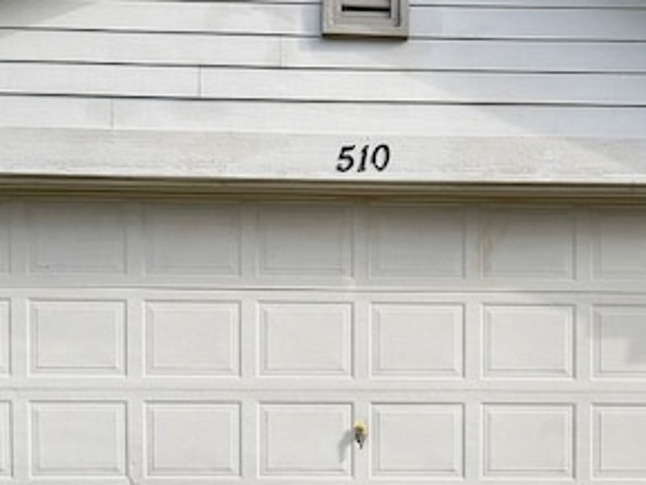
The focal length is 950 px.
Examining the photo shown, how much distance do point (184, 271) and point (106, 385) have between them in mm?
848

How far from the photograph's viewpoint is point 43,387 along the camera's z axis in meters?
5.91

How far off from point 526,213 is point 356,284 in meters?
1.16

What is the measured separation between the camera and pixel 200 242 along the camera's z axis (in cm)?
599

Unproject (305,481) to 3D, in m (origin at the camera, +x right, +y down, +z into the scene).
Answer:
(-0.11, 1.48, 5.81)

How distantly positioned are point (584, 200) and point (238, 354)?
237 centimetres

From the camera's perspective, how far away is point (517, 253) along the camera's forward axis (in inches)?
233

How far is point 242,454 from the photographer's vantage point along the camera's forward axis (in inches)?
230

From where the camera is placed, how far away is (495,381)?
230 inches

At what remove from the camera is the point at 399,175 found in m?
5.66

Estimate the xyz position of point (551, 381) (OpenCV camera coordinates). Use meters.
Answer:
(1.43, 0.87, 5.83)

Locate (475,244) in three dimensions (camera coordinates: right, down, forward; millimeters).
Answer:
(957, 16, 5934)

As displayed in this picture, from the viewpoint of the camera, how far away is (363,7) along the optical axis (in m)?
5.76

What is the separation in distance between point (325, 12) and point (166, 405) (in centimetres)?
256

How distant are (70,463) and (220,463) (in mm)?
910

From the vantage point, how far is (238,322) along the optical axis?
5929mm

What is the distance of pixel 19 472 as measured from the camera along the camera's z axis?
587cm

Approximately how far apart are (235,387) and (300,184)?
132 centimetres
